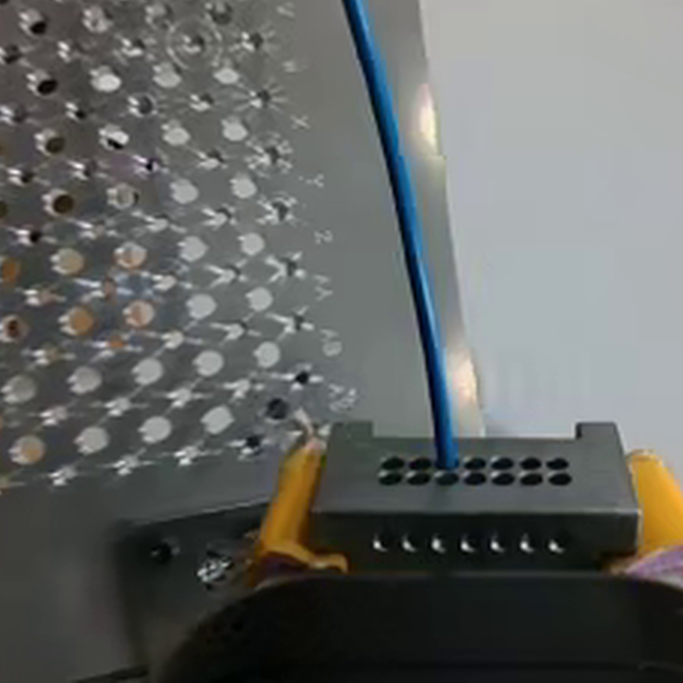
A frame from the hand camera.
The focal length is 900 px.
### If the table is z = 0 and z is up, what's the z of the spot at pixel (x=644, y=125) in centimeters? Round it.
It's 0 centimetres up.

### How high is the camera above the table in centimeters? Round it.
It's 36 centimetres up.

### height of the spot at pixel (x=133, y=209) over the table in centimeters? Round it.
It's 3 centimetres up.

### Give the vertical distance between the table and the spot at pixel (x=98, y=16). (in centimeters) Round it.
Its height is 3 centimetres.

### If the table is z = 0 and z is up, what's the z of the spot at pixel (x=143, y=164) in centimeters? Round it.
Its height is 3 centimetres.

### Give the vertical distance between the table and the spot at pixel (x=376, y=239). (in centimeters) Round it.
It's 3 centimetres up.

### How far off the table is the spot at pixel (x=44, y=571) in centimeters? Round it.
It's 4 centimetres up.

